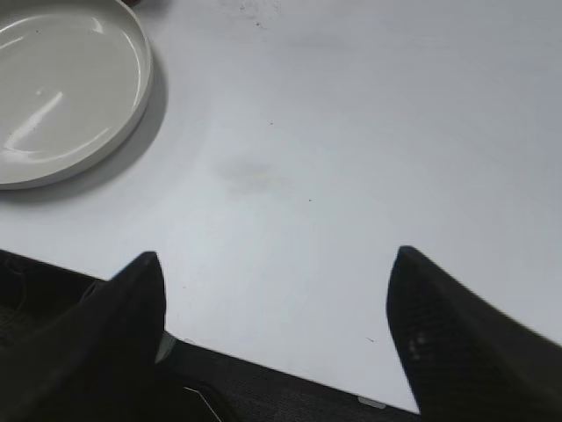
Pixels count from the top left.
From where this photo was taken, how far away is the point at (98, 57)?
a: 39.0 centimeters
b: 65.8 centimeters
a
Less than 60 centimeters from the camera: is that where the point at (28, 296) is?
a: No
b: Yes
a
Quick one: the point at (269, 323) or the point at (252, 164), which is farther out from the camera?
a: the point at (252, 164)
b: the point at (269, 323)
a
The point at (528, 104) — depth?
a: 20.3 centimeters
b: 66.7 centimeters
c: 36.8 centimeters
c
Which one is closer up, the point at (229, 69) or the point at (452, 396)?
a: the point at (452, 396)
b: the point at (229, 69)
a
